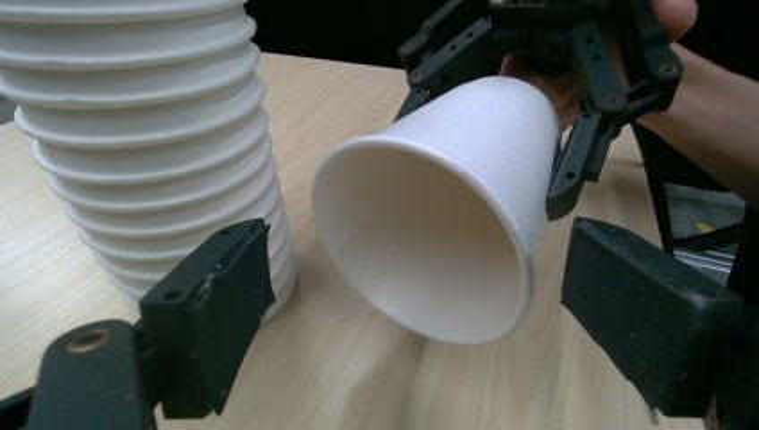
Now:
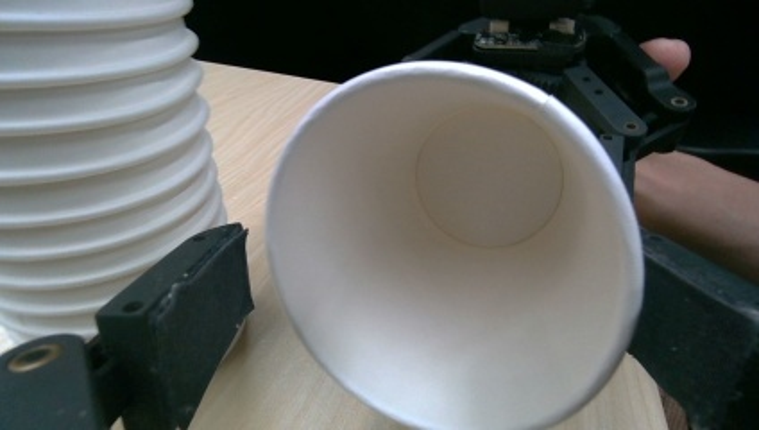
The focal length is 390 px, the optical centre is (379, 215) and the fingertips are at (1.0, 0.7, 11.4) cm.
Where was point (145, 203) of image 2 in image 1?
[218, 165]
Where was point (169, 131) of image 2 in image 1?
[235, 105]
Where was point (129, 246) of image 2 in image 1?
[205, 203]
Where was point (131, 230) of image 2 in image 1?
[207, 188]
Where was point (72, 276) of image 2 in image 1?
[162, 227]
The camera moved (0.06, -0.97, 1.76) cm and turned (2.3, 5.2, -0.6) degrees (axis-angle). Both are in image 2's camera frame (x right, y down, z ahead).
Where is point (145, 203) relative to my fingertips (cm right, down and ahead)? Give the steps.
Same point in image 1: (218, 165)
Lens distortion: small
With the camera's turn undone = (218, 165) rotated by (-2.3, -5.2, 0.6) degrees = (176, 177)
Shift in x = 176 - 145 = 31 px
Pixels from centre = 176 - 379 = -203 px
Depth = (focal length * move right - pixels from centre * move ahead) / shift = (390 * 0.06 - (-203) * 1.76) / 31 = (23.4 - (-357.28)) / 31 = 380.68 / 31 = 12.3 cm
Right of the camera = (x - centre x) * depth / focal length = (145 - 379) * 12.3 / 390 = -7.4 cm
Down from the camera = (y - centre y) * depth / focal length = (203 - 215) * 12.3 / 390 = -0.4 cm
Offset = (right, down, depth) - fingertips = (-7.4, -0.4, 12.3) - (1.0, 0.7, 11.4) = (-8.4, -1.1, 0.9) cm
Between the fingers? no
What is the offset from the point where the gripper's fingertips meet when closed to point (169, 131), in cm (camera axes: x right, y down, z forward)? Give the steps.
Same point in image 1: (235, 105)
Lens distortion: small
With the camera's turn undone = (235, 105) rotated by (-2.3, -5.2, 0.6) degrees = (196, 116)
Shift in x = 196 - 169 = 27 px
Pixels from centre = 196 - 379 = -183 px
Depth = (focal length * move right - pixels from centre * move ahead) / shift = (390 * 0.06 - (-183) * 1.76) / 27 = (23.4 - (-322.08)) / 27 = 345.48 / 27 = 12.8 cm
Right of the camera = (x - centre x) * depth / focal length = (169 - 379) * 12.8 / 390 = -6.9 cm
Down from the camera = (y - centre y) * depth / focal length = (131 - 215) * 12.8 / 390 = -2.8 cm
Offset = (right, down, depth) - fingertips = (-6.9, -2.8, 12.8) - (1.0, 0.7, 11.4) = (-7.9, -3.5, 1.4) cm
Between the fingers? no
